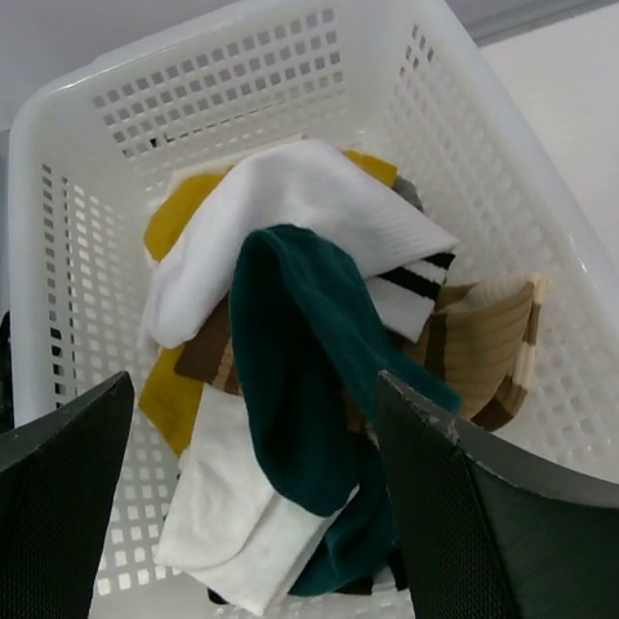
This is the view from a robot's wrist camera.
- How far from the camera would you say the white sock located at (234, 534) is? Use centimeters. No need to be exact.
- around 25 cm
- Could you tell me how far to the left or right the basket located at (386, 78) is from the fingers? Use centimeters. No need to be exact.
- 8 cm to the right
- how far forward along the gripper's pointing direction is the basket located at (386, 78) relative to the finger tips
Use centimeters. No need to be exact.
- around 25 cm
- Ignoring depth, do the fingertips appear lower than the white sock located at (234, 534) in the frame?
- no
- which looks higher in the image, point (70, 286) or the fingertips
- point (70, 286)
